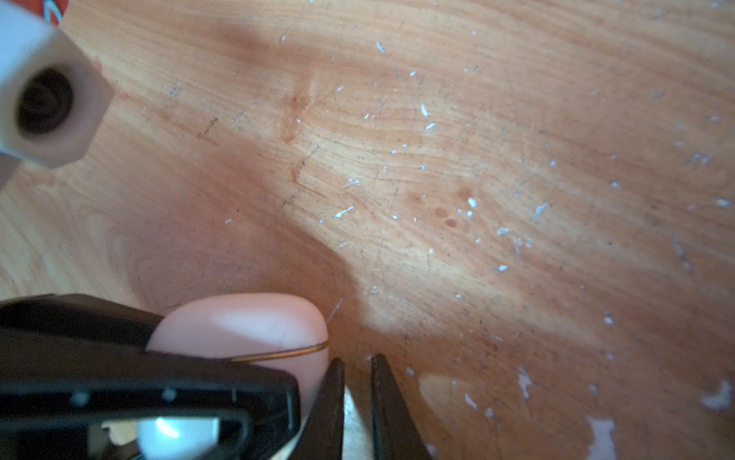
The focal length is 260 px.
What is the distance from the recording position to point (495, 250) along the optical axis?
9.2 centimetres

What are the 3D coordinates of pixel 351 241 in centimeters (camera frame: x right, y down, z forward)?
(-0.3, 0.8, 11.1)

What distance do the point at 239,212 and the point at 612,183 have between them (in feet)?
0.508

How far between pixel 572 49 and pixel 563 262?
73 mm

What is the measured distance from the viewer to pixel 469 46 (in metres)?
0.108

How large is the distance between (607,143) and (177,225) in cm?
20.2

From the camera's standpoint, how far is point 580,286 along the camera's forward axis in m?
0.082

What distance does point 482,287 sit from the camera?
9.1 cm

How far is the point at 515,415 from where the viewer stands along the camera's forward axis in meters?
0.082

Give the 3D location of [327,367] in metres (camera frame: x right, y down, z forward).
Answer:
(-0.011, 0.046, 0.087)

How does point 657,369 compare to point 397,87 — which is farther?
point 397,87

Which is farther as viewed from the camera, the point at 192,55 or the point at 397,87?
the point at 192,55

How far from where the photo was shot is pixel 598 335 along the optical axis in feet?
0.257

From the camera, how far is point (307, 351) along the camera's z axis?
0.270 ft

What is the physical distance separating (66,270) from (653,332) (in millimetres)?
313

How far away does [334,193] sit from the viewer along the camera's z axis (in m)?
0.118

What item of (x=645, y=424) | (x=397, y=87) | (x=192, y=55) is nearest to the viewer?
(x=645, y=424)
